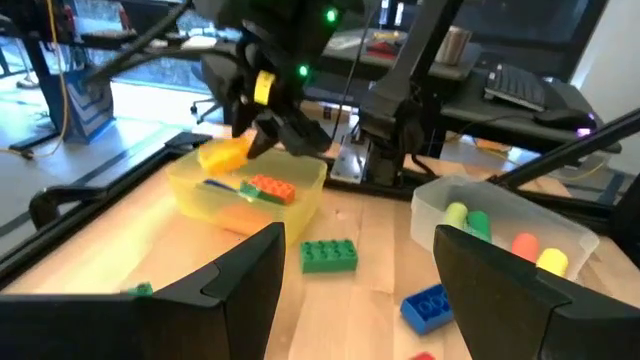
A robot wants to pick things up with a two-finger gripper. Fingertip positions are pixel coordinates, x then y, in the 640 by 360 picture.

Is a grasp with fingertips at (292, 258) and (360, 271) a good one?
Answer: No

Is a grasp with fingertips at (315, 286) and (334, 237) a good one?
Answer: Yes

